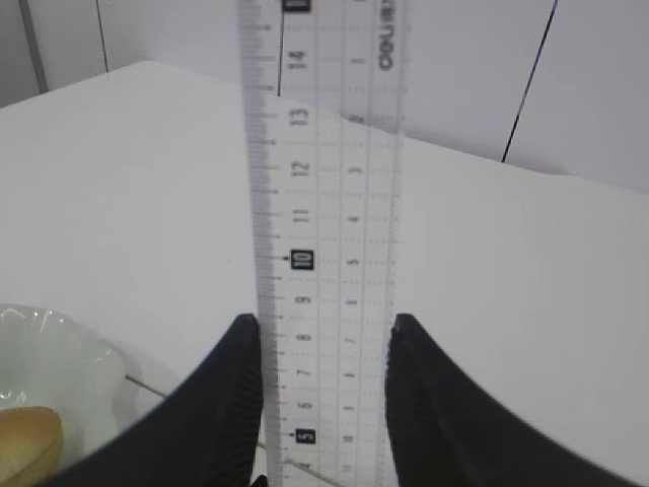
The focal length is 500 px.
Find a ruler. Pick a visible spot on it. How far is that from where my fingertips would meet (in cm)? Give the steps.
Where the fingertips would meet: at (321, 328), depth: about 12.1 cm
Ruler: at (326, 55), depth: about 9.0 cm
Ahead = object depth - fingertip depth = 9.0 - 12.1 = -3.1 cm
Right of the fingertips: about 0.1 cm
Down from the fingertips: about -5.6 cm
Total distance = sqrt(ahead^2 + right^2 + down^2) = sqrt((-3.1)^2 + 0.1^2 + (-5.6)^2) = 6.4 cm
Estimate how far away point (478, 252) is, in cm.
57.2
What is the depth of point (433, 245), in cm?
57.5
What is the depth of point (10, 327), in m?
0.361
